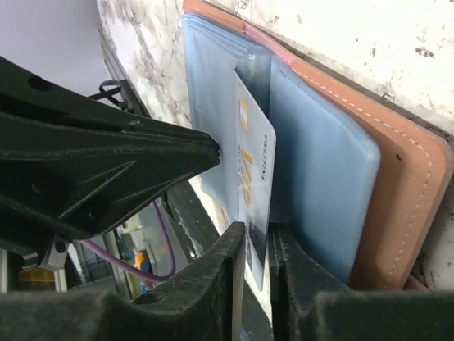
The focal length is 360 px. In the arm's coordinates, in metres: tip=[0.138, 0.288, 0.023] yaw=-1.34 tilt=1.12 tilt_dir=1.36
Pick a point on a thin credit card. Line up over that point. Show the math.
Thin credit card: pixel (256, 134)
Going straight down, the gripper lands at: (258, 228)
Gap right in the picture ≈ 0.005 m
Gap up in the picture ≈ 0.043 m
Picture right, in the arm's axes = (cos(yaw), sin(yaw)) = (cos(-1.34), sin(-1.34)) = (0.229, -0.973)
Picture up, in the arm's axes = (-sin(yaw), cos(yaw)) = (0.973, 0.229)
Move = gap right * picture right + gap up * picture up = 0.005 * (0.229, -0.973) + 0.043 * (0.973, 0.229) = (0.043, 0.005) m
Target = tip + move = (0.138, 0.288) + (0.043, 0.005) = (0.181, 0.293) m
Length of the move = sqrt(0.043^2 + 0.005^2) = 0.043 m
Lined up before moving (within 0.02 m)? 0.043 >= 0.02, so no
